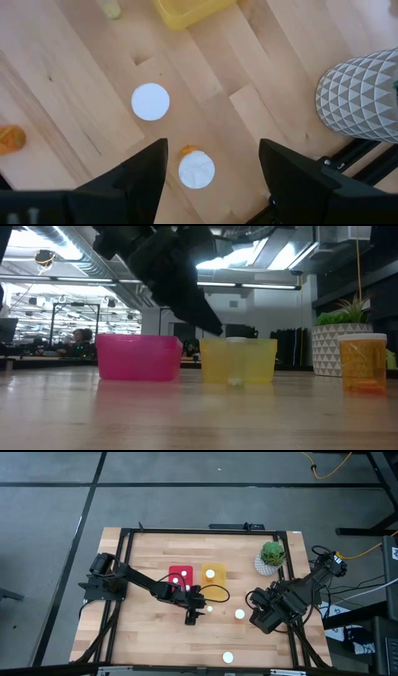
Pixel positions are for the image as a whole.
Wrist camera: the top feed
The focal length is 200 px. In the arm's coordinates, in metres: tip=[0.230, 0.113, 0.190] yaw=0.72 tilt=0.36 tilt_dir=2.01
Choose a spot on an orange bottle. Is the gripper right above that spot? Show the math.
Orange bottle: pixel (11, 138)
Where the gripper would land: (192, 123)
Offset right in the image ≈ -0.234 m
Offset up in the image ≈ -0.017 m
Image right, in the arm's axes = (cos(yaw), sin(yaw)) = (cos(0.72), sin(0.72)) = (0.752, 0.659)
Image up, in the arm's axes = (-sin(yaw), cos(yaw)) = (-0.659, 0.752)
Move = offset right × image right + offset up × image up = -0.234 × (0.752, 0.659) + (-0.017) × (-0.659, 0.752) = (-0.165, -0.167) m
Goal = tip + move = (0.230, 0.113) + (-0.165, -0.167) = (0.065, -0.054) m
Length of the move = √((-0.165)² + (-0.167)²) = 0.235 m
Lined up (within 0.02 m)? 0.235 ≥ 0.02, so no
